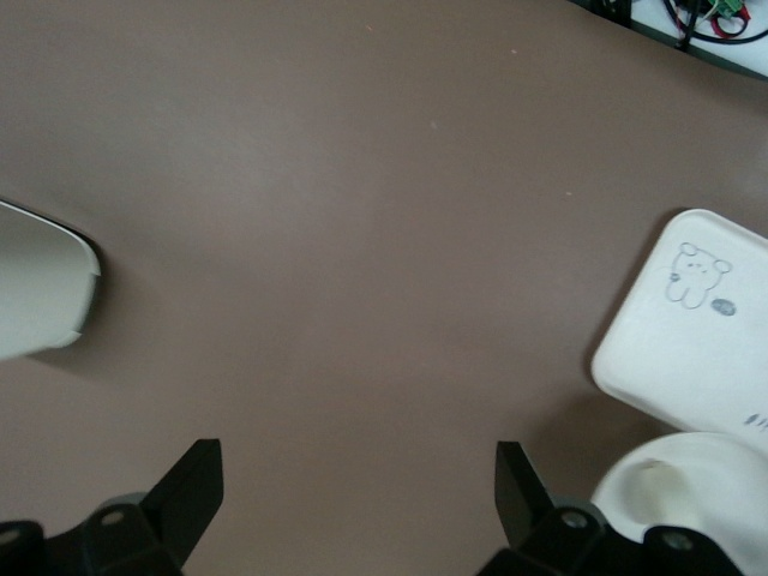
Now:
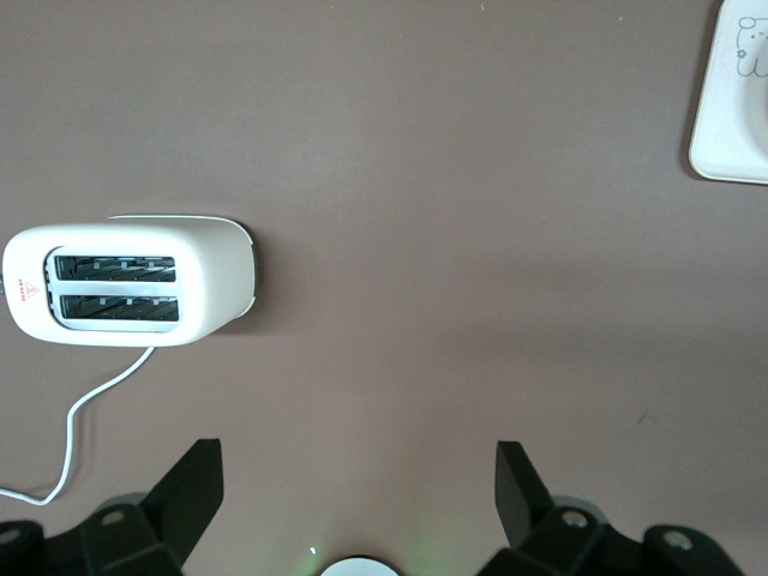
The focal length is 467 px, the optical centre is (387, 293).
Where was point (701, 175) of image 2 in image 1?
[597, 385]
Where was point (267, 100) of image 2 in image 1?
[172, 127]
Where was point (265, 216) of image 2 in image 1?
[125, 248]
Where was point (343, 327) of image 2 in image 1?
[167, 399]
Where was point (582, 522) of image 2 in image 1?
on the gripper
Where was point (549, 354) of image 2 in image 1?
[380, 513]
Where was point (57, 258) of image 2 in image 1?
out of view
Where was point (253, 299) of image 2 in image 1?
[75, 334]
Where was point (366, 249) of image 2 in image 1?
[222, 325]
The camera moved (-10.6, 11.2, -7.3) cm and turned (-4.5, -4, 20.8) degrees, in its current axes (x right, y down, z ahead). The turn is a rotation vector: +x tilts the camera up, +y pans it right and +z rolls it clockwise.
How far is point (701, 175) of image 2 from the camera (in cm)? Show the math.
In image 1: (597, 385)
Lens distortion: small
Without the rotation = (597, 385) rotated by (4.5, 4, -20.8) degrees = (649, 262)
Disparity in y = 262 - 175 = 87 px
Pixels from centre = 262 - 293 = -31 px
Depth = (focal length * move down - pixels from centre * move ahead) / disparity = (467 * 11.2 - (-31) * (-7.3)) / 87 = (5230.4 - 226.3) / 87 = 5004.1 / 87 = 57.5 cm
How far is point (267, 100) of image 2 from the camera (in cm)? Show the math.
In image 1: (172, 127)
Lens distortion: small
Without the rotation = (172, 127) rotated by (4.5, 4, -20.8) degrees = (155, 173)
Disparity in x = 155 - 267 = -112 px
Pixels from centre = 155 - 387 = -232 px
Depth = (focal length * move right - pixels from centre * move ahead) / disparity = (467 * (-10.6) - (-232) * (-7.3)) / (-112) = (-4950.2 - 1693.6) / (-112) = -6643.8 / (-112) = 59.3 cm
